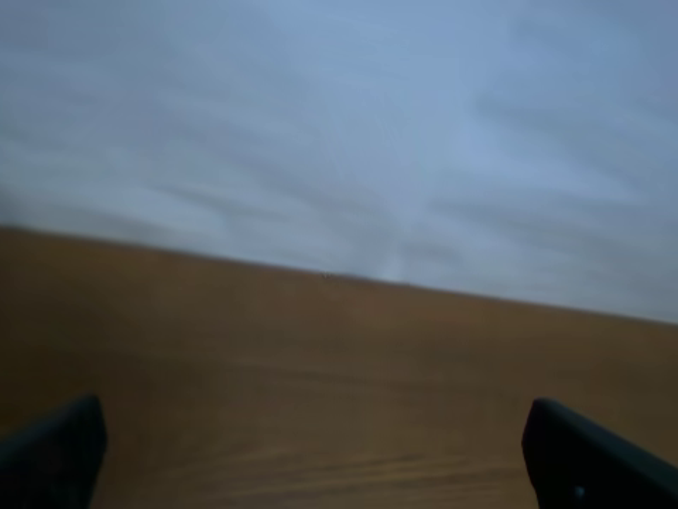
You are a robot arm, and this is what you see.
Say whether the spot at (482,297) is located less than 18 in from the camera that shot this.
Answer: No.
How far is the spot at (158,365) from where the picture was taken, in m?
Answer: Approximately 0.518 m.
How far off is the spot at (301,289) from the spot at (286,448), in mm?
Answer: Approximately 225 mm.
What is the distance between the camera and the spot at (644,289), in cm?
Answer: Approximately 74.5 cm.
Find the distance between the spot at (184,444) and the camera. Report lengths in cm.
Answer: Approximately 46.8 cm.
